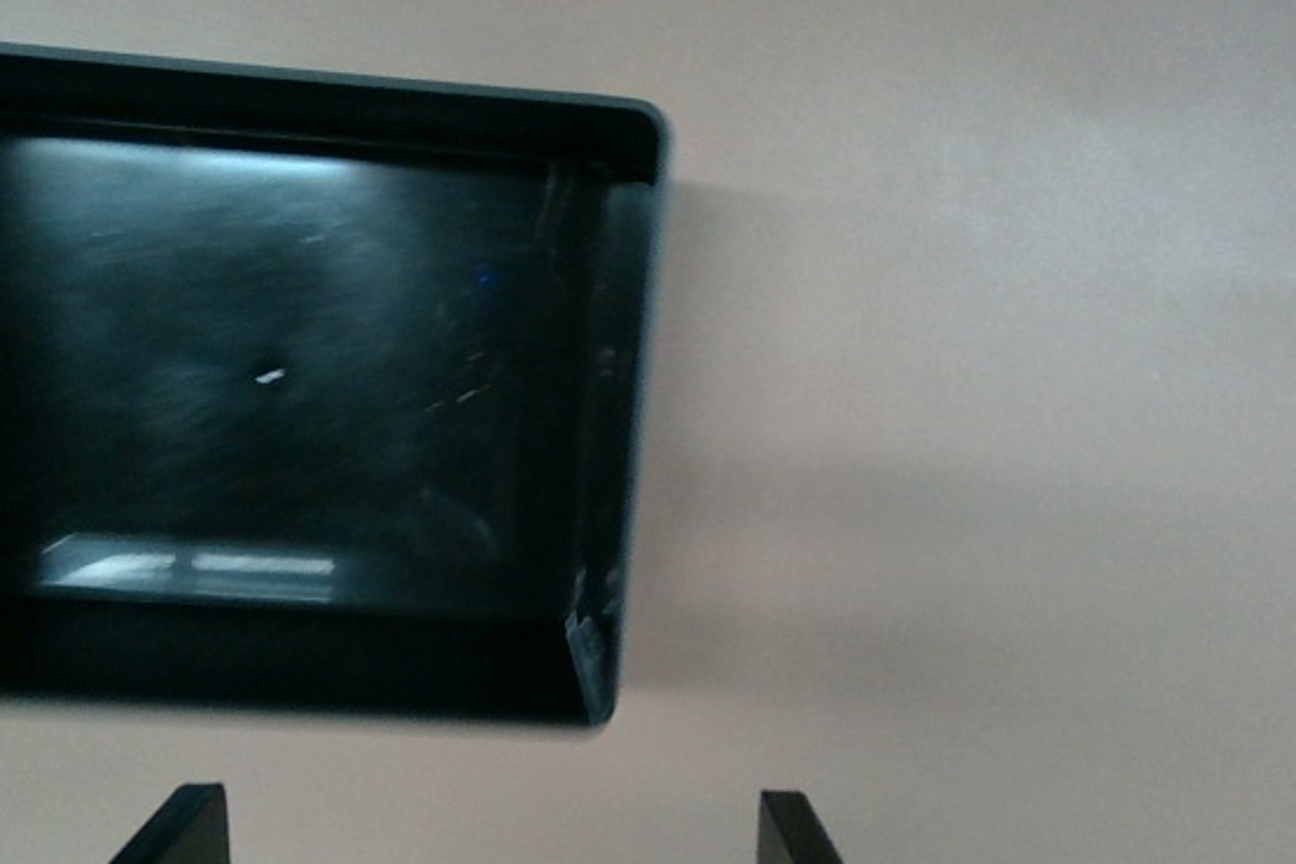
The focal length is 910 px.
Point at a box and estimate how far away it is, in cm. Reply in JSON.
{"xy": [225, 377], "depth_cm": 41.5}
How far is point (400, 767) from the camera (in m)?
0.47
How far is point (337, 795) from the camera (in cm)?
46.7
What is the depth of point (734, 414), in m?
0.43
